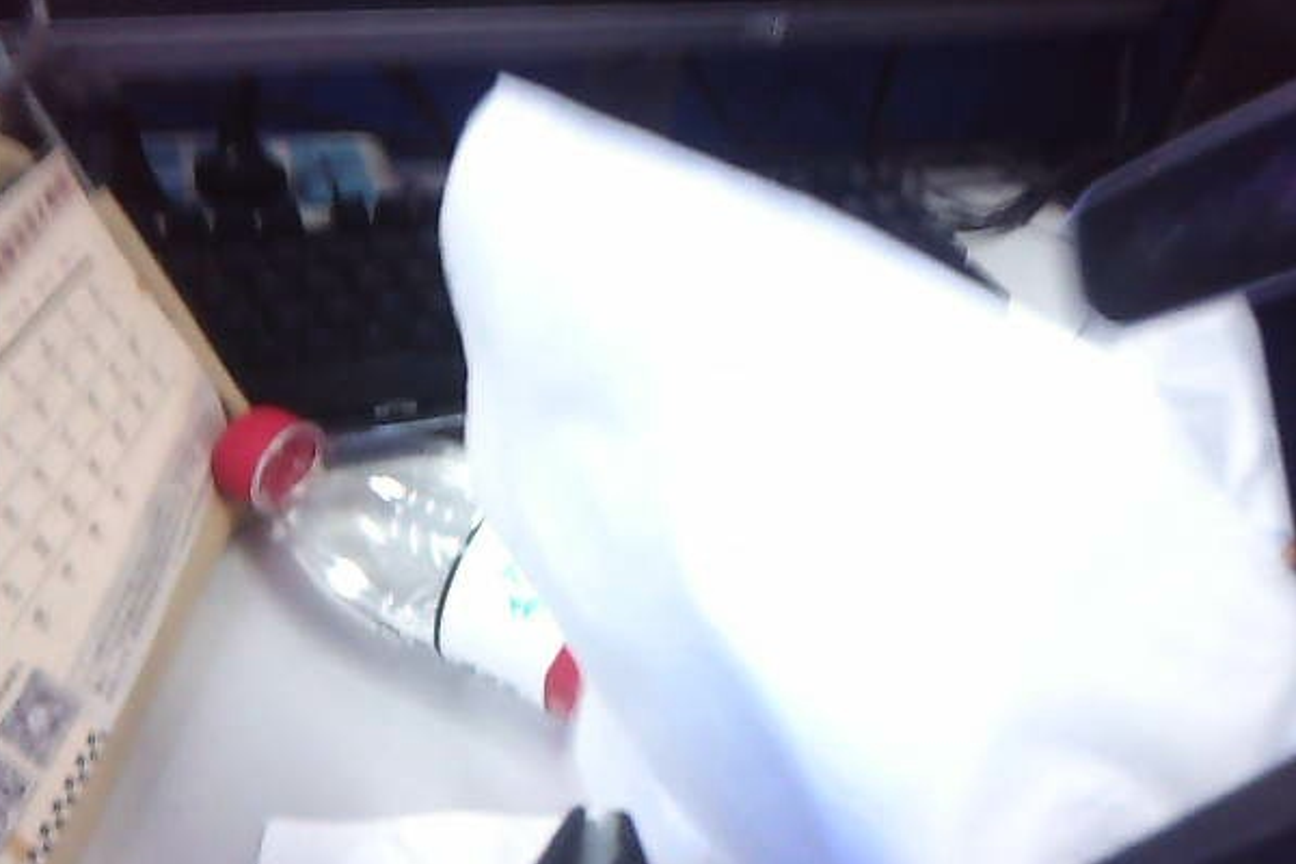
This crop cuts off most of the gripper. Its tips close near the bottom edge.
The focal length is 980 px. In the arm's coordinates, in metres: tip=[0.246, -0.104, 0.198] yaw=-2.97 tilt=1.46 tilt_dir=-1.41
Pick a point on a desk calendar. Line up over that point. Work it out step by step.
Desk calendar: pixel (72, 521)
Spot straight below the gripper: below the image
Offset right in the image ≈ -0.144 m
Offset up in the image ≈ 0.140 m
Image right, in the arm's axes = (cos(yaw), sin(yaw)) = (cos(-2.97), sin(-2.97)) = (-0.985, -0.171)
Image up, in the arm's axes = (-sin(yaw), cos(yaw)) = (0.171, -0.985)
Move = offset right · image right + offset up · image up = -0.144 · (-0.985, -0.171) + 0.140 · (0.171, -0.985) = (0.166, -0.113) m
Target = tip + move = (0.246, -0.104) + (0.166, -0.113) = (0.412, -0.217) m
Length of the move = √(0.166² + (-0.113)²) = 0.201 m
Lined up to begin with (within 0.02 m)? 0.201 ≥ 0.02, so no
